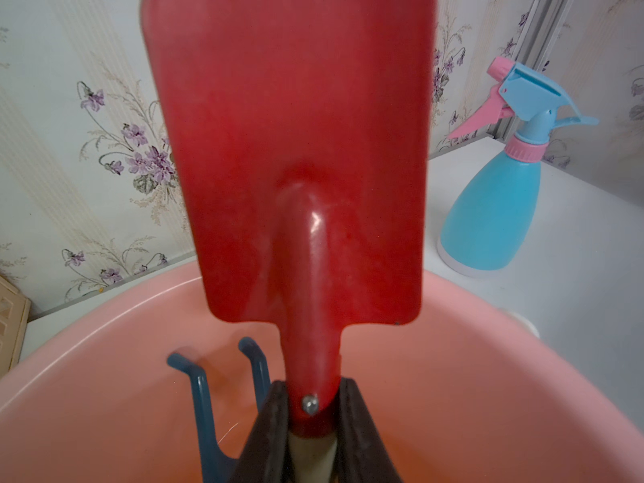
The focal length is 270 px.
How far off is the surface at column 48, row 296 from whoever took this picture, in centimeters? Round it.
Approximately 34 centimeters.
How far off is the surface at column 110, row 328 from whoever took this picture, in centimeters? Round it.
Approximately 10 centimeters.
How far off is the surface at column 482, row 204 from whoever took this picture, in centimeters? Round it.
Approximately 29 centimeters.
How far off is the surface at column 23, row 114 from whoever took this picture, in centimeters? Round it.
Approximately 24 centimeters.
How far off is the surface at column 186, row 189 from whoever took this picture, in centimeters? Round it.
Approximately 7 centimeters.
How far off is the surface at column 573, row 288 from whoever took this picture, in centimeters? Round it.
Approximately 32 centimeters.
